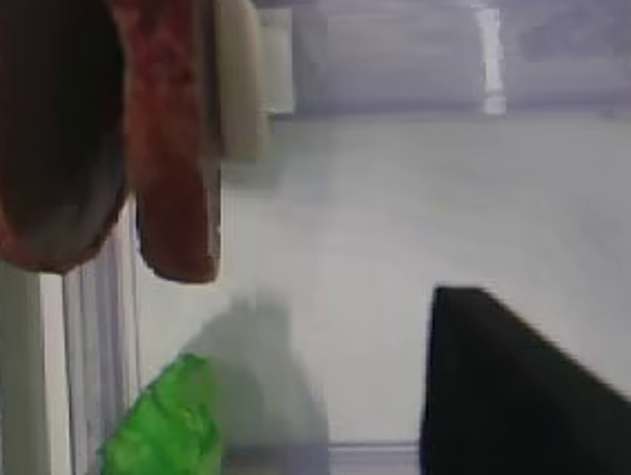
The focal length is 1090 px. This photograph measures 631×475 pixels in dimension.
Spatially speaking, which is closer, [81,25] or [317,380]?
[81,25]

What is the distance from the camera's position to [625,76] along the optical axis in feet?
0.969

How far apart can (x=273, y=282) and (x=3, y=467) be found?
9.2 cm

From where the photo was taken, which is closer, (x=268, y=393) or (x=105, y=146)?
(x=105, y=146)

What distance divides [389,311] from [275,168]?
50mm

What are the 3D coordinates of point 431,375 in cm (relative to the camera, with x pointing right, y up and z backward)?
(1.2, -1.4, -11.9)

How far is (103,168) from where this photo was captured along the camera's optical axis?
24.6 centimetres

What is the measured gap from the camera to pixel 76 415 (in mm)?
308

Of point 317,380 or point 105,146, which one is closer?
point 105,146

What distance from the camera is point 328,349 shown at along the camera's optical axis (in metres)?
0.308

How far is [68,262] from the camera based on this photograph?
232 mm

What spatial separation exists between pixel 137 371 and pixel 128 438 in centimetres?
1.9

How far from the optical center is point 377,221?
30.1cm

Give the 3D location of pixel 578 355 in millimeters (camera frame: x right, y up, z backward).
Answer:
(71, -31, -313)

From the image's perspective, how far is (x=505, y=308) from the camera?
11.5cm

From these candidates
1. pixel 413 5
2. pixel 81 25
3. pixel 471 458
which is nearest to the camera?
pixel 471 458

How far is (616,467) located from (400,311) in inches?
8.70

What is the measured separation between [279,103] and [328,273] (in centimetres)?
6.8

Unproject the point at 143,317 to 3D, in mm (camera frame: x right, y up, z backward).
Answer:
(-48, -23, -304)

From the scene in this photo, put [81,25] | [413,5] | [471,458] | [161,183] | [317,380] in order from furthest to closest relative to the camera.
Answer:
[317,380], [413,5], [81,25], [161,183], [471,458]

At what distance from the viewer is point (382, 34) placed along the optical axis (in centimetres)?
29.0

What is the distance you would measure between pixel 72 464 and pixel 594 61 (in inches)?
7.11

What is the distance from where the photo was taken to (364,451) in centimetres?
31.6
